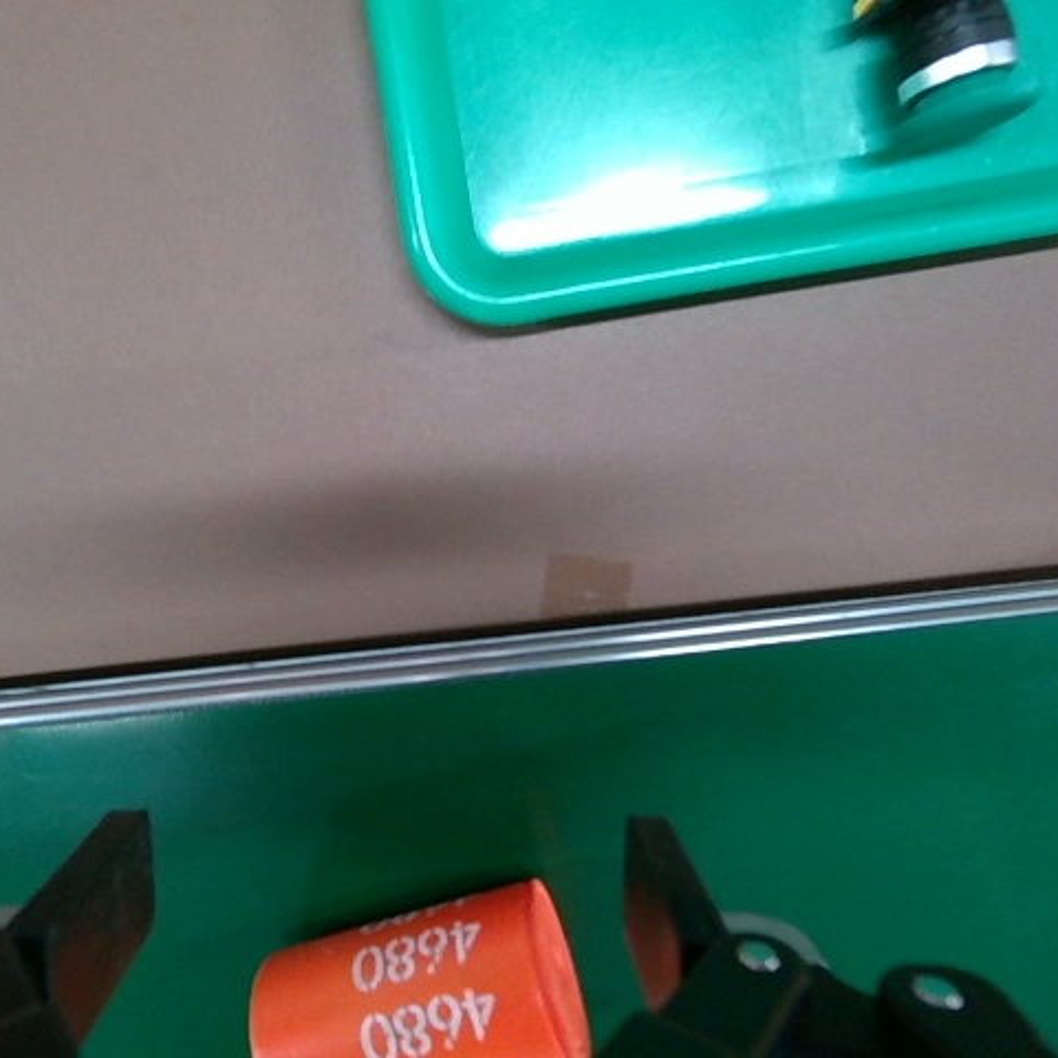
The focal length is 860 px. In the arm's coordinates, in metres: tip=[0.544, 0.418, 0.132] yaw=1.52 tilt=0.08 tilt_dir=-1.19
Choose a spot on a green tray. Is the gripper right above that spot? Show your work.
Green tray: at (596, 155)
Where the gripper would land: (429, 716)
Offset right in the picture ≈ 0.050 m
Offset up in the picture ≈ 0.160 m
Picture right, in the arm's axes = (cos(yaw), sin(yaw)) = (cos(1.52), sin(1.52)) = (0.051, 0.999)
Picture up, in the arm's axes = (-sin(yaw), cos(yaw)) = (-0.999, 0.051)
Move = offset right · picture right + offset up · picture up = 0.050 · (0.051, 0.999) + 0.160 · (-0.999, 0.051) = (-0.157, 0.058) m
Target = tip + move = (0.544, 0.418) + (-0.157, 0.058) = (0.387, 0.476) m
Length of the move = √((-0.157)² + 0.058²) = 0.167 m
Lined up (within 0.02 m)? 0.167 ≥ 0.02, so no
